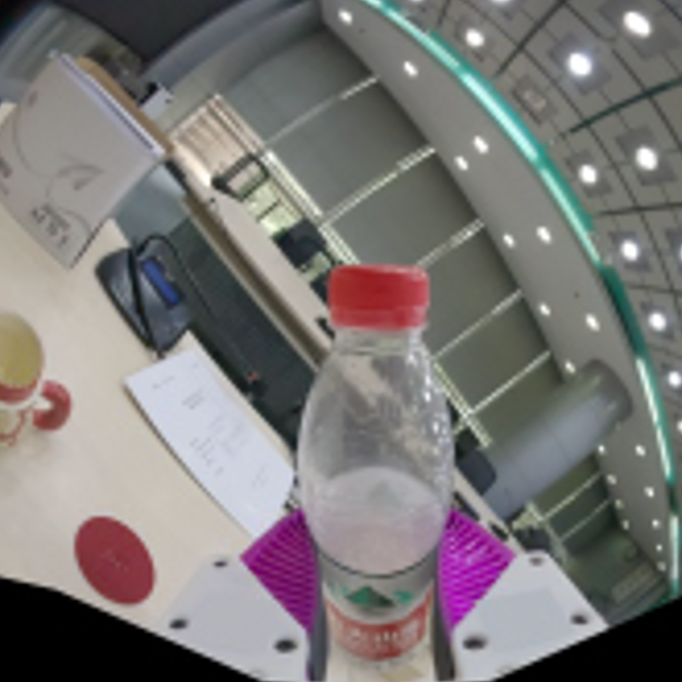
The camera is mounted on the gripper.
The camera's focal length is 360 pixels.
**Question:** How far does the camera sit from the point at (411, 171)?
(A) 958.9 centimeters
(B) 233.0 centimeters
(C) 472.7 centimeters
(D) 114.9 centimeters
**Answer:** C

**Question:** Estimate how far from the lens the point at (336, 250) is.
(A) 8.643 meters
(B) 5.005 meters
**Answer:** B

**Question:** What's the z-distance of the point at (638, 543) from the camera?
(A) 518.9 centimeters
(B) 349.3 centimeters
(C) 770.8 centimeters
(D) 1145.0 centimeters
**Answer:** A

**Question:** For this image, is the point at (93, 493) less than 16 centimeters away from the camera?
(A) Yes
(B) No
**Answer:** B

